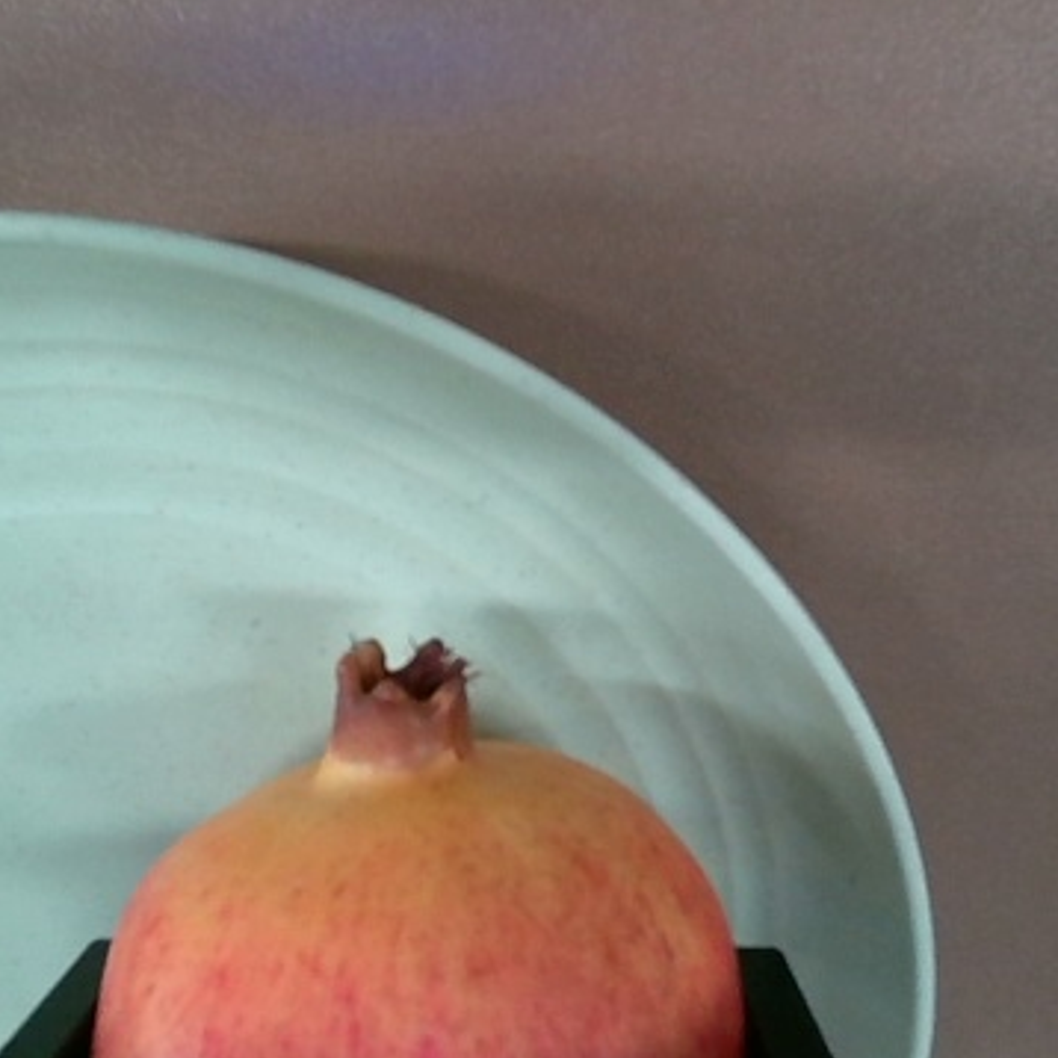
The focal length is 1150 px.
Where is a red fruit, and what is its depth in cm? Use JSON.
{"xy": [418, 1026], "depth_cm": 10.2}
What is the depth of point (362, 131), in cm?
13.6
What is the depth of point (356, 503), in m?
0.145
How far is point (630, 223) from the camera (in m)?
0.141
